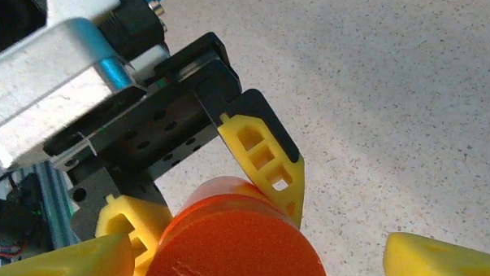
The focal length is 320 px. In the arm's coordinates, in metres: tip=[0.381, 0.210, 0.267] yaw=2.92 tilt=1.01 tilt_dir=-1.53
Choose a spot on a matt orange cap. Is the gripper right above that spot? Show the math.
Matt orange cap: pixel (236, 269)
Going straight down, the gripper lands at: (257, 249)
Gap right in the picture ≈ -0.001 m
Gap up in the picture ≈ -0.006 m
Picture right, in the arm's axes = (cos(yaw), sin(yaw)) = (cos(2.92), sin(2.92)) = (-0.976, 0.220)
Picture up, in the arm's axes = (-sin(yaw), cos(yaw)) = (-0.220, -0.976)
Move = gap right × picture right + gap up × picture up = -0.001 × (-0.976, 0.220) + (-0.006) × (-0.220, -0.976) = (0.002, 0.006) m
New position = tip + move = (0.381, 0.210) + (0.002, 0.006) = (0.383, 0.216) m
Distance to move = √(0.002² + 0.006²) = 0.006 m
Lined up (within 0.02 m)? 0.006 < 0.02, so yes
